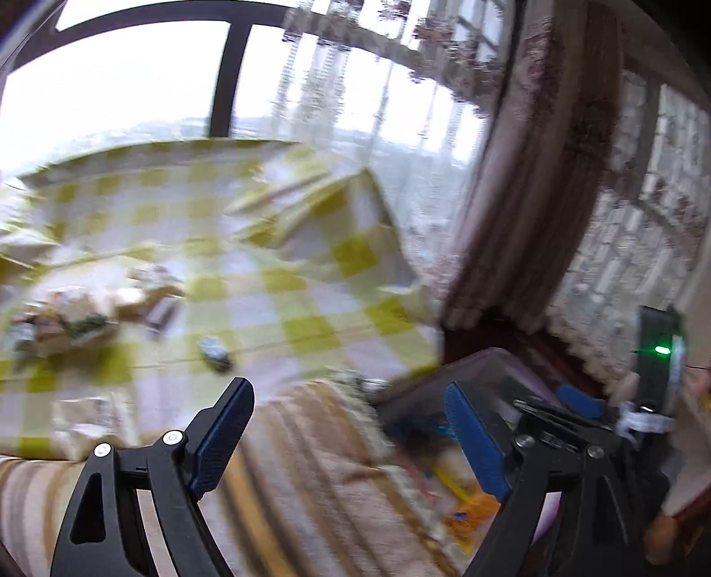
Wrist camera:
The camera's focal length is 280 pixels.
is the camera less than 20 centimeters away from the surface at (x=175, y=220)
no
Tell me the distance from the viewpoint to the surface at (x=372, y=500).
13.1 centimeters
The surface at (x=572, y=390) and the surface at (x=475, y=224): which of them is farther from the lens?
the surface at (x=475, y=224)
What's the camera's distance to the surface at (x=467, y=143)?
96.6 centimeters
